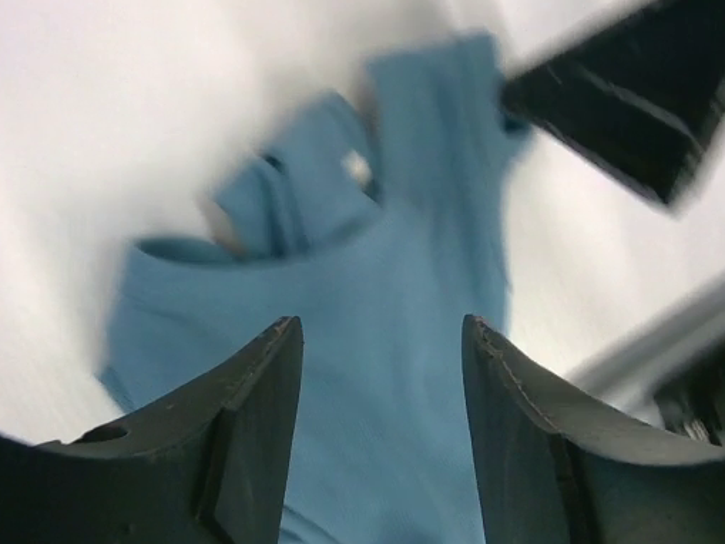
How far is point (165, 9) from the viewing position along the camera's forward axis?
23.7cm

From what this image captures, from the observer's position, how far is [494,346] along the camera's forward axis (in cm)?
11.8

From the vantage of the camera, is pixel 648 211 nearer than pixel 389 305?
No

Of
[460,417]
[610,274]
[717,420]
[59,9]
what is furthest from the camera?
[717,420]

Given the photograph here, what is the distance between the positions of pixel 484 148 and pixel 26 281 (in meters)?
0.206

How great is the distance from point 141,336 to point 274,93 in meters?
0.123

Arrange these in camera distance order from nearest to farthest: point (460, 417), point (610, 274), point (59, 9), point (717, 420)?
point (59, 9), point (460, 417), point (610, 274), point (717, 420)

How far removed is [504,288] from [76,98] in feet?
0.731

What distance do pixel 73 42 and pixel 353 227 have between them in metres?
0.137

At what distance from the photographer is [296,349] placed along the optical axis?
0.140 m

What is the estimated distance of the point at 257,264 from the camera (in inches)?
9.56

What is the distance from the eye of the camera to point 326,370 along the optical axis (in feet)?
0.833

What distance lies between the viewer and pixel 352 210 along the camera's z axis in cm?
24.9

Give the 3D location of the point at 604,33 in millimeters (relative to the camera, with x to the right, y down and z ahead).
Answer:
(76, -75, 171)

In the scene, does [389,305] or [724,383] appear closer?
[389,305]

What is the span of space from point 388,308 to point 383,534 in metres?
0.106

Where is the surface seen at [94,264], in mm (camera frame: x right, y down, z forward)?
(-110, -3, 230)

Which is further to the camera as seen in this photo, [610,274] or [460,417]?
[610,274]

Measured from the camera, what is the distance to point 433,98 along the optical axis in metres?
0.254

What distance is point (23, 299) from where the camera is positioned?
0.221 meters

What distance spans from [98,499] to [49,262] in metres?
0.203

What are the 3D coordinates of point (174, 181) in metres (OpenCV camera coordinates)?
(-0.081, -0.039, 0.241)

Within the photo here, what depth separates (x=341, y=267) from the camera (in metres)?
0.251
